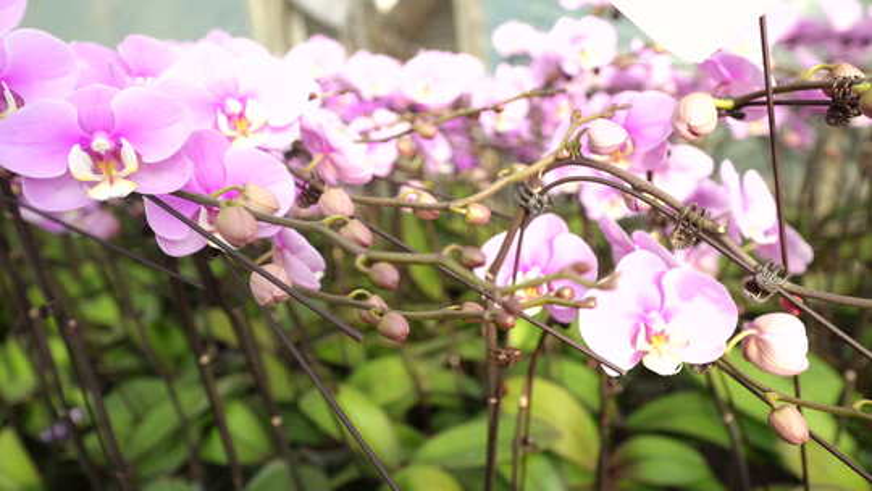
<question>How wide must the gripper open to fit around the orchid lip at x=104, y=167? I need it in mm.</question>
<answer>33 millimeters</answer>
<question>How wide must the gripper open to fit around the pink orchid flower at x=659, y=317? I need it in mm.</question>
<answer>81 millimeters</answer>
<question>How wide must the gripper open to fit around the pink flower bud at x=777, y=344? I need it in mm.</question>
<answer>31 millimeters</answer>
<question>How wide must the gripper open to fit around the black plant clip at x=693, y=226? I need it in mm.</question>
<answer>18 millimeters</answer>
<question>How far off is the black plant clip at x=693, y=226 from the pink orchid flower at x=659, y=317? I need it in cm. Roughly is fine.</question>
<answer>6 centimeters</answer>
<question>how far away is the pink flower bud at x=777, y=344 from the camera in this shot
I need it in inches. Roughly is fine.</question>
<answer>18 inches</answer>
